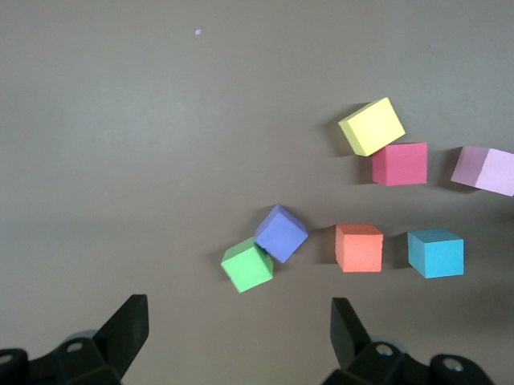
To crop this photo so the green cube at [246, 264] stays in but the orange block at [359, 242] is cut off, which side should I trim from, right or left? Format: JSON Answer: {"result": "right"}
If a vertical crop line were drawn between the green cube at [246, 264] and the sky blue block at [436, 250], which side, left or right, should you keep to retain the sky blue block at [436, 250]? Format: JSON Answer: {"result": "right"}
